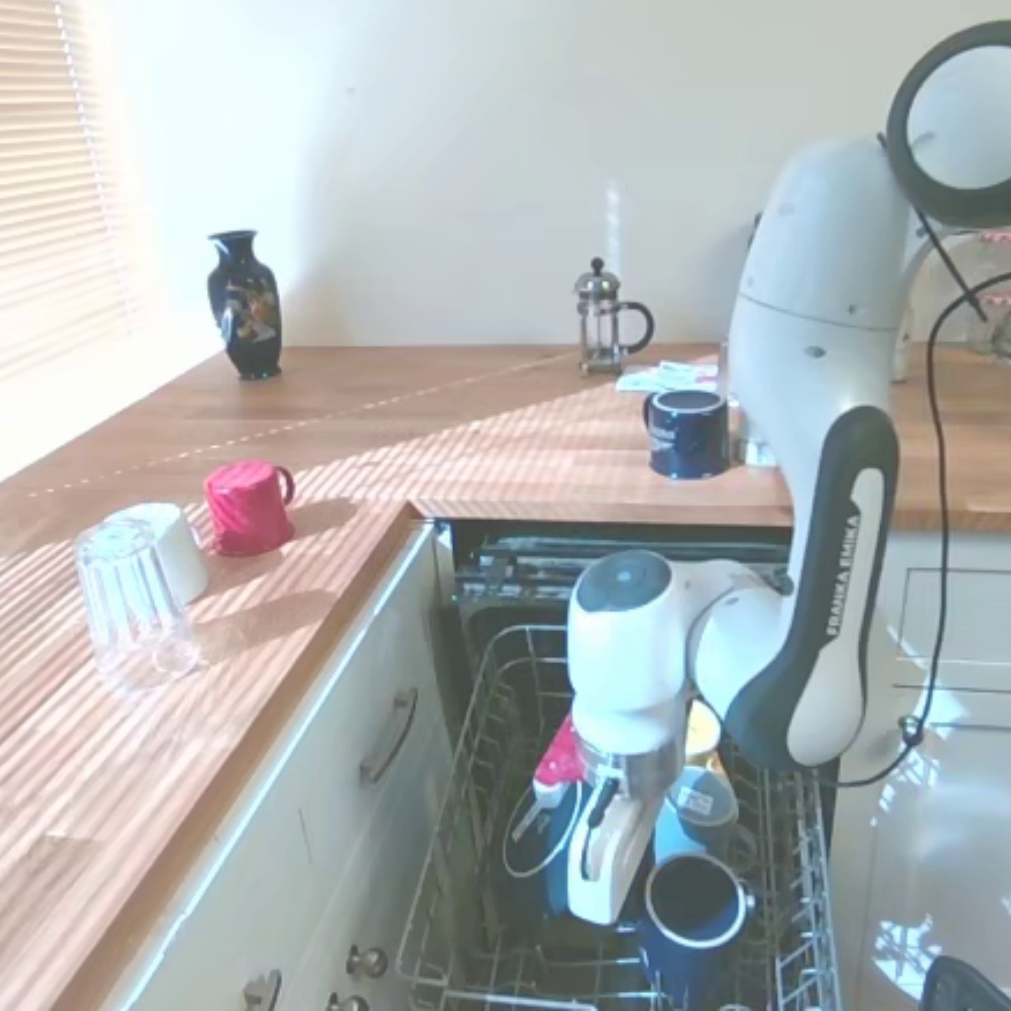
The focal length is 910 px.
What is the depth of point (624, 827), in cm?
67.7
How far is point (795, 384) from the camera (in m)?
0.534
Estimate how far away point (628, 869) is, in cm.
70.2
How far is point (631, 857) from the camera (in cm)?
70.4
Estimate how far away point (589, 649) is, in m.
0.651
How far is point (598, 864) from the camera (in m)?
0.659
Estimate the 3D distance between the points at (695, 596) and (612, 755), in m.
0.138
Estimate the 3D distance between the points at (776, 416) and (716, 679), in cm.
18.5
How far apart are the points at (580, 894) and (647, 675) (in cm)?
17.6
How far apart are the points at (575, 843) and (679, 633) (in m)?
0.174
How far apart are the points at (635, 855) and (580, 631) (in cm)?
20.3
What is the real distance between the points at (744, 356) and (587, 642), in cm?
23.5
